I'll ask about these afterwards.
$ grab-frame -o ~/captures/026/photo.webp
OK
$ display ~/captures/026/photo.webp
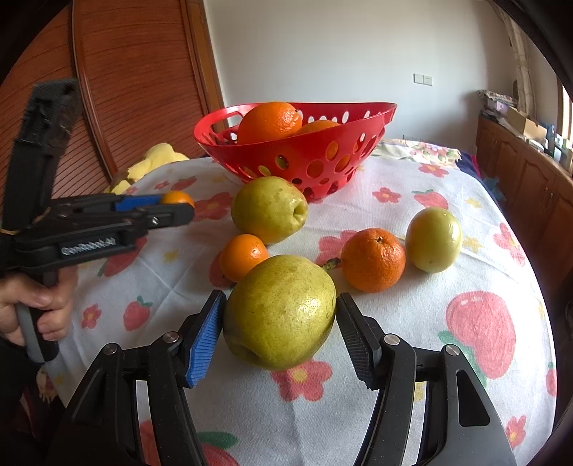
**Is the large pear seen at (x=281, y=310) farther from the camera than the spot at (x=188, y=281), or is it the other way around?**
The spot at (x=188, y=281)

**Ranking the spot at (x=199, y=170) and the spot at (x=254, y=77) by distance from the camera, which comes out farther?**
The spot at (x=254, y=77)

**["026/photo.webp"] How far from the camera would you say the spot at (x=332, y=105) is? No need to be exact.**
296 mm

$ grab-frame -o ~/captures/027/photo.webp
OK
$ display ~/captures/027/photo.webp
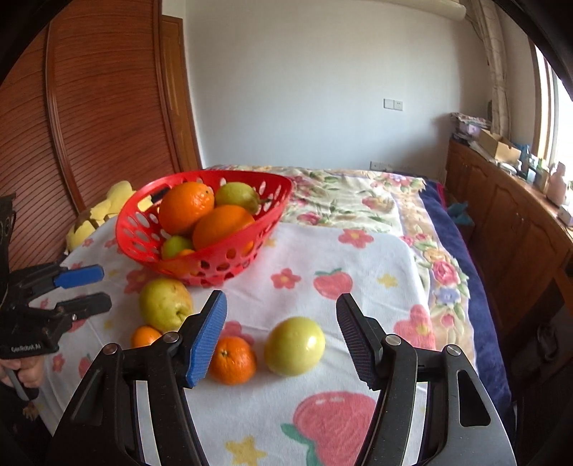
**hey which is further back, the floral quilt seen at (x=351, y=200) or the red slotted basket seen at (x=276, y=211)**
The floral quilt

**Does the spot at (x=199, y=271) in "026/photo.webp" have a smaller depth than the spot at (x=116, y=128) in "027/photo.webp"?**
Yes

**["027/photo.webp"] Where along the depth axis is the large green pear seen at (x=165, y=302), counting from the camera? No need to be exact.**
182 mm

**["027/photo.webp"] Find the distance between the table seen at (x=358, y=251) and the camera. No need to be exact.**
298 mm

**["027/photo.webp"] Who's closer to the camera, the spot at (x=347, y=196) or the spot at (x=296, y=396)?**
The spot at (x=296, y=396)

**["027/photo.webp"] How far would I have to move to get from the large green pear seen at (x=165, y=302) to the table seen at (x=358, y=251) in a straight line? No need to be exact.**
251 mm

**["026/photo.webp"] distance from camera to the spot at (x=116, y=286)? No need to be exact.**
183 mm

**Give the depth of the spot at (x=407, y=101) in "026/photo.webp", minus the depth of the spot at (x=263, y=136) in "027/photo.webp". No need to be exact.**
-565 mm

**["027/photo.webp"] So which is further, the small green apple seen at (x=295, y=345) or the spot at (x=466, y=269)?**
The spot at (x=466, y=269)

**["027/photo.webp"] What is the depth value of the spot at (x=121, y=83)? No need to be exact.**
658 mm

